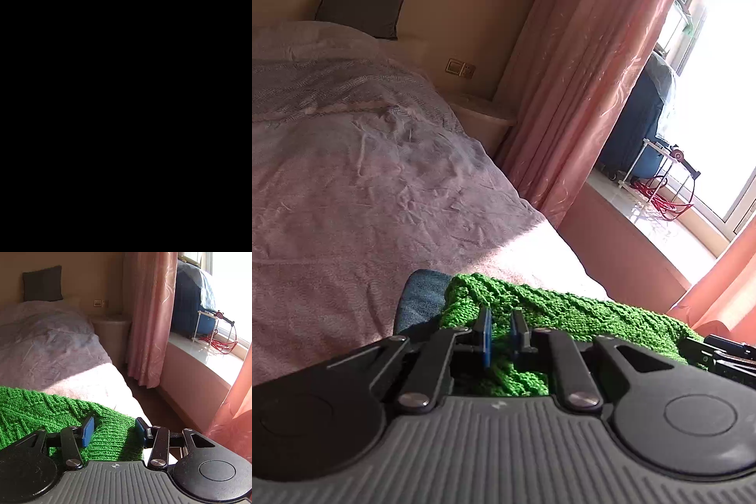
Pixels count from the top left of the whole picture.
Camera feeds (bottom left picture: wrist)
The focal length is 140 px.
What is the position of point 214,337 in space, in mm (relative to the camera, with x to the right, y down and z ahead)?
(878, -408, 1219)

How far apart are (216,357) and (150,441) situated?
103.0 cm

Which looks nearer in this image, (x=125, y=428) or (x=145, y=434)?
(x=145, y=434)

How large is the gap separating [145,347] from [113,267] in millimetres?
1008

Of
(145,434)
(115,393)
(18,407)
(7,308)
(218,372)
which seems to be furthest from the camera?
(7,308)

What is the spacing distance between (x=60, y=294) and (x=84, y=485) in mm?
1506

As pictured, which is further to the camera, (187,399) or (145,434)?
(187,399)

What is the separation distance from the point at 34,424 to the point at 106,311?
1599mm

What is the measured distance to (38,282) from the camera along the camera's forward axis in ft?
3.23

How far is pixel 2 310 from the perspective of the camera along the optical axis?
0.81 meters

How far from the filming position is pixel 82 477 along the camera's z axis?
0.05 meters

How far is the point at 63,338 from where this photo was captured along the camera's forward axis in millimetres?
640

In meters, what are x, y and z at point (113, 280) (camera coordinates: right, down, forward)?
(-0.110, -1.056, 1.324)

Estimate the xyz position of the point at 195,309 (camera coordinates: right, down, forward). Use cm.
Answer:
(57.8, -56.3, 100.6)

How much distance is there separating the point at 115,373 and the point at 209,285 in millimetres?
1196

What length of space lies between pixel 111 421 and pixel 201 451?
0.293 ft

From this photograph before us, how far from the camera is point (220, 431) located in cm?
56.6

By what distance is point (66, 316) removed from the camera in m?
0.87

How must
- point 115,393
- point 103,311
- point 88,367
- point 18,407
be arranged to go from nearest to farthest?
point 18,407 < point 115,393 < point 88,367 < point 103,311

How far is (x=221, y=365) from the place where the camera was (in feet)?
2.55

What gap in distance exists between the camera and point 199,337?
1.13 meters

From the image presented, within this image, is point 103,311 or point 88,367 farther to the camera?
point 103,311

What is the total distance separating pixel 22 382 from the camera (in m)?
0.35
